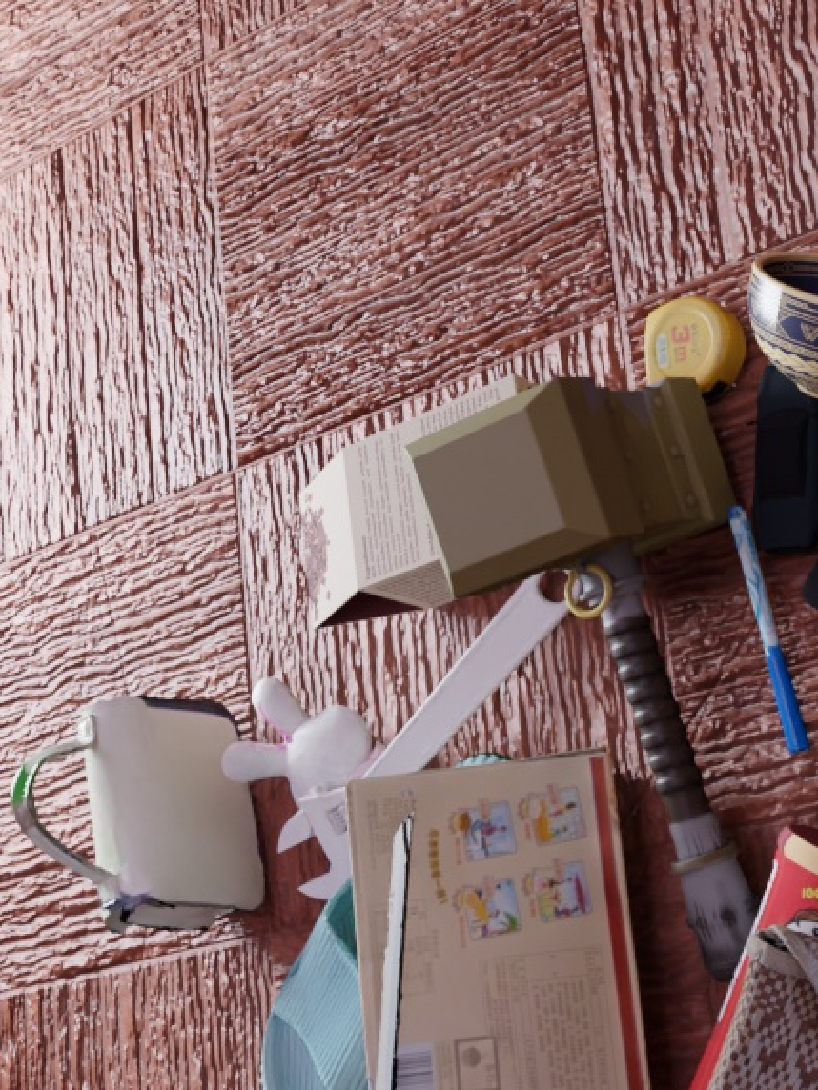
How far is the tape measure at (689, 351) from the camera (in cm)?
103.0
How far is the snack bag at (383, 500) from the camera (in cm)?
109.9
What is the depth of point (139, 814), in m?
1.10
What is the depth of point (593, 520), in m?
0.90
